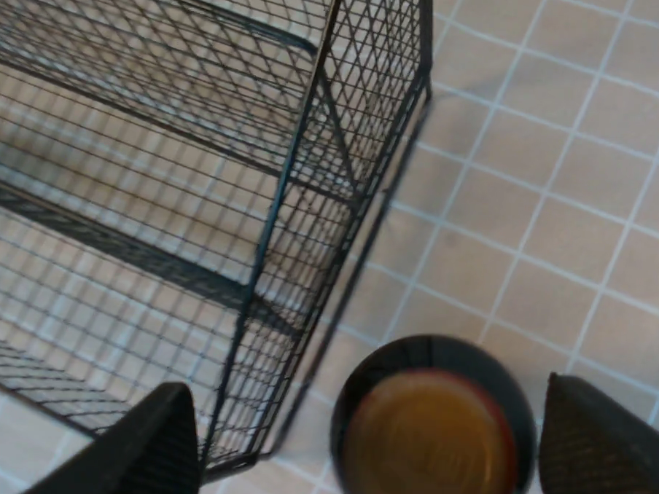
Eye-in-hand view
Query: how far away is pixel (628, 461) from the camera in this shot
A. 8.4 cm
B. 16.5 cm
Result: A
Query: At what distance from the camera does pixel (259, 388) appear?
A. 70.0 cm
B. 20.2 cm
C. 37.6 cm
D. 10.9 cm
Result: C
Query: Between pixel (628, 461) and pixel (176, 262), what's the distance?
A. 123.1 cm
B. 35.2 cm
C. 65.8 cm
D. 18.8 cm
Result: B
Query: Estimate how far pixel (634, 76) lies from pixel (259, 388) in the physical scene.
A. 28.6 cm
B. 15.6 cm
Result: A
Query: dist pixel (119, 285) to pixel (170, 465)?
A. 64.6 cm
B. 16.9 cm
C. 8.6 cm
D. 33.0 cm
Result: D
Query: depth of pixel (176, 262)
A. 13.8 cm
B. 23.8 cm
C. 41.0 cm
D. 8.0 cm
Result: C
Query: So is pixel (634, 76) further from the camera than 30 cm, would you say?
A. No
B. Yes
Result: B
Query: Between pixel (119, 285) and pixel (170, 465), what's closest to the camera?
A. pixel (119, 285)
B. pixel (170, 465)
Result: B
